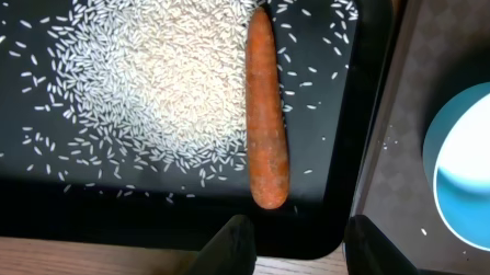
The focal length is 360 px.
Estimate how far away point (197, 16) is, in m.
0.223
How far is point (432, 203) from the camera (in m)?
0.279
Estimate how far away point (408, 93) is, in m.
0.252
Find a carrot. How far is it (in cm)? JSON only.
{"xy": [268, 156], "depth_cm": 23.0}
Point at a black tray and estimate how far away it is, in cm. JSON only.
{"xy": [4, 205], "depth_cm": 24.5}
